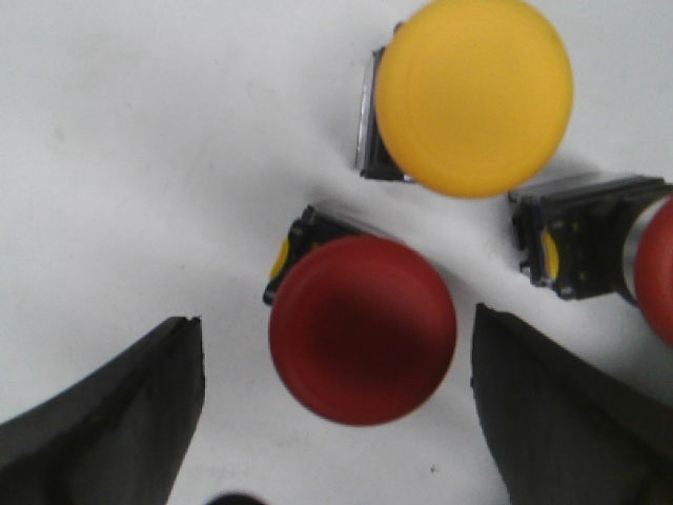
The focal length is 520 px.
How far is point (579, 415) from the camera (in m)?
0.076
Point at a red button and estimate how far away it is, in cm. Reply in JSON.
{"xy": [363, 329], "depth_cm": 10.3}
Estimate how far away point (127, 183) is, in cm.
17.0
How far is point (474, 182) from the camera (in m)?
0.101
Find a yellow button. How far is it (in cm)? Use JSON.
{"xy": [475, 97], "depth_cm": 9.9}
